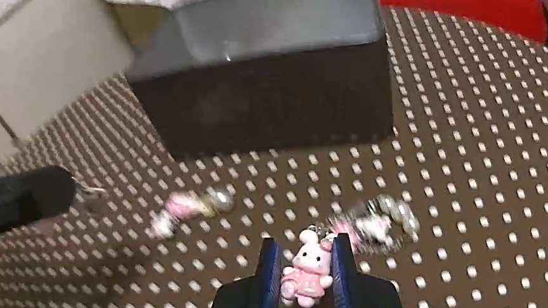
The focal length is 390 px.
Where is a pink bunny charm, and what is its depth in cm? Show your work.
Location: (307, 278)
Edge pixels: (296, 301), (324, 240)
Span in the image = √((324 − 296)² + (301 − 240)²) = 67 px
True span ≈ 2.3 cm
Depth = focal length × true span ÷ span in the image = 390 × 2.3 ÷ 67 = 13.4 cm
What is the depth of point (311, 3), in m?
0.216
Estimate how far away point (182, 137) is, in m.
0.235
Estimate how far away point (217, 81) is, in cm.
20.0
